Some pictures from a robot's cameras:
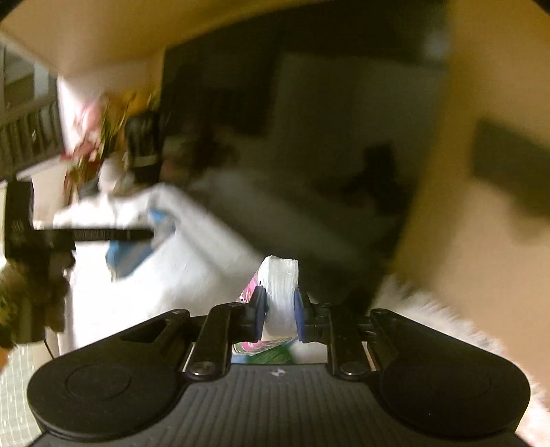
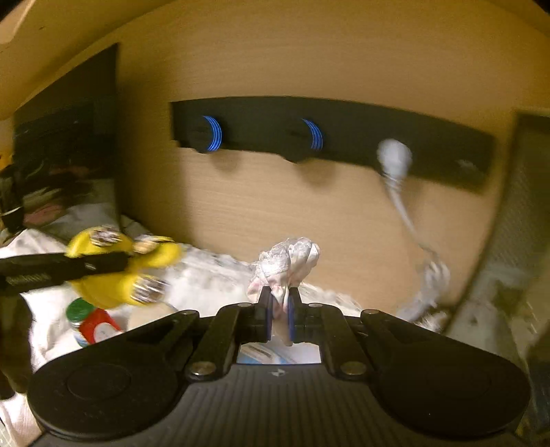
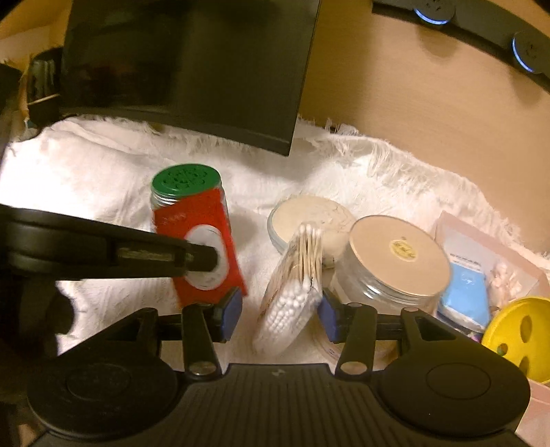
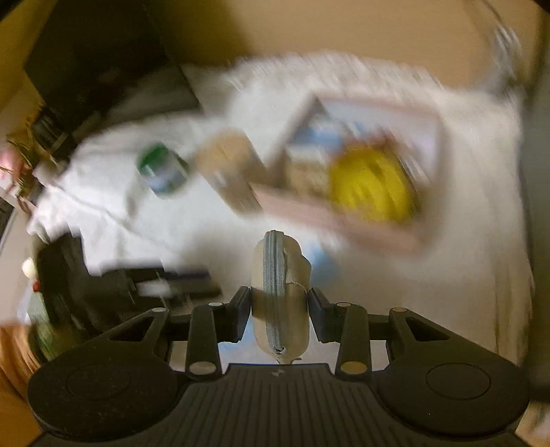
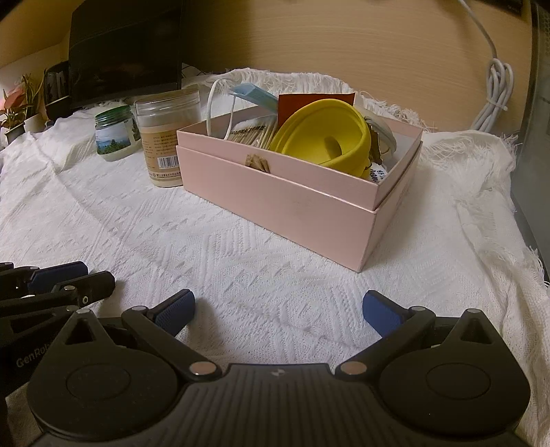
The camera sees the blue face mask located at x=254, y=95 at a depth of 20.1 centimetres.
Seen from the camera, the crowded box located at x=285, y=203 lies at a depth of 16.9 centimetres.
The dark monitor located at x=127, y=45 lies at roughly 38.9 centimetres from the camera.
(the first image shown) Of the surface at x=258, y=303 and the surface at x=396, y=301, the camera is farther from the surface at x=396, y=301.
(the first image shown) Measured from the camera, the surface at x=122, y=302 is 41.0 centimetres away.
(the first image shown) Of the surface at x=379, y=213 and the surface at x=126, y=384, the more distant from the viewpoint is the surface at x=379, y=213.
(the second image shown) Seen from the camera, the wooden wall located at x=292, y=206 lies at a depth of 38.9 centimetres.
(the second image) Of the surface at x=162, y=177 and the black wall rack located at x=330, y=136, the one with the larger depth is the surface at x=162, y=177.
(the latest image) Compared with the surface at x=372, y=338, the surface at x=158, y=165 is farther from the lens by 12.1 centimetres.
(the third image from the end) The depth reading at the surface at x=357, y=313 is 8.7 centimetres.
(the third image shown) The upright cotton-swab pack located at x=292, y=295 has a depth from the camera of 11.6 centimetres.
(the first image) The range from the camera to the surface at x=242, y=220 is 45.0 centimetres.
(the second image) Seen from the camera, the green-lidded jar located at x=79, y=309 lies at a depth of 34.0 centimetres.
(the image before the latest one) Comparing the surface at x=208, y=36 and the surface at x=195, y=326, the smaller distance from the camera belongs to the surface at x=195, y=326.
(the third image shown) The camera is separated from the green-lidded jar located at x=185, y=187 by 19.6 centimetres.
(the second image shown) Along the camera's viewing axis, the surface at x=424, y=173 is 28.0 centimetres out.
